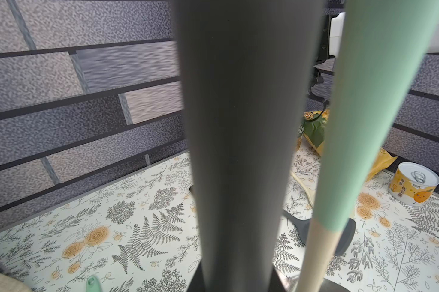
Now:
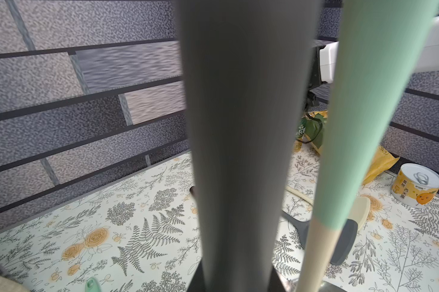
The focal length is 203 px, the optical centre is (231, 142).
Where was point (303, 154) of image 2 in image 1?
[302, 154]
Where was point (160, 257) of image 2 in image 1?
[161, 255]
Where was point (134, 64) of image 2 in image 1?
[134, 64]
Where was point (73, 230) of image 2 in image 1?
[73, 229]
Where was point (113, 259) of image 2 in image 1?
[114, 257]
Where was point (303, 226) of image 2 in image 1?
[302, 224]
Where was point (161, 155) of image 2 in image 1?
[160, 154]
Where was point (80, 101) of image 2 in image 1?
[80, 100]
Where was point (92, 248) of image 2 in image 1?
[93, 247]
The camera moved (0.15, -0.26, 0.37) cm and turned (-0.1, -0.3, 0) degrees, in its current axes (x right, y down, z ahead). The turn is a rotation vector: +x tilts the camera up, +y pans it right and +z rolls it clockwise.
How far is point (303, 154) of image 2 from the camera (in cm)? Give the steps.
Match in image 1: (302, 154)
Lens distortion: small
With the camera's turn undone = (302, 154) rotated by (0.1, 0.3, 0) degrees = (303, 154)
Disparity in x = 303 - 303 = 0 px, too small to triangulate
Estimated depth: about 61.6 cm
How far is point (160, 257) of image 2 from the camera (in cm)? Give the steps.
Match in image 1: (161, 255)
Lens distortion: small, but non-square pixels can throw off triangulation
Estimated depth: about 36.7 cm
